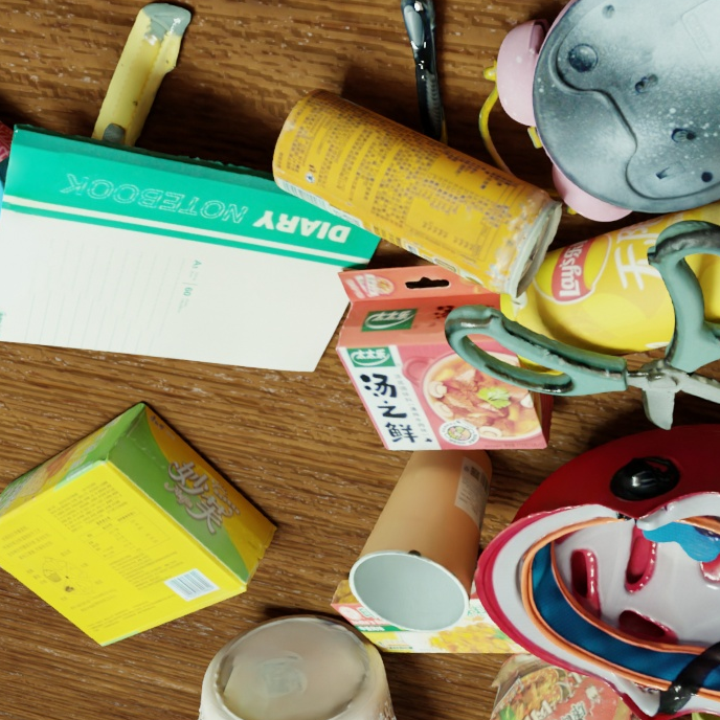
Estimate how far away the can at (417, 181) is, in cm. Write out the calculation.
Edges: (280, 128), (546, 254)
Physical span ≈ 15.3 cm
Span in the image = sqrt((546 - 280)^2 + (254 - 128)^2) = 294 px
Focal length ≈ 960 px
Depth = focal length * physical span / span in the image = 960 * 15.3 / 294 = 50.0 cm
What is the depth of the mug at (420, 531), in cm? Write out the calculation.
Edges: (436, 451), (401, 629)
Physical span ≈ 12.3 cm
Span in the image = sqrt((436 - 401)^2 + (629 - 451)^2) = 181 px
Depth = focal length * physical span / span in the image = 960 * 12.3 / 181 = 65.2 cm
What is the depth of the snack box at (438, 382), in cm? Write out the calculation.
Edges: (359, 396), (550, 397)
Physical span ≈ 11.9 cm
Span in the image = sqrt((550 - 359)^2 + (397 - 396)^2) = 191 px
Depth = focal length * physical span / span in the image = 960 * 11.9 / 191 = 59.8 cm
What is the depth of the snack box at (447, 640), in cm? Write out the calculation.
Edges: (332, 598), (523, 651)
Physical span ≈ 15.9 cm
Span in the image = sqrt((523 - 332)^2 + (651 - 598)^2) = 198 px
Depth = focal length * physical span / span in the image = 960 * 15.9 / 198 = 77.1 cm
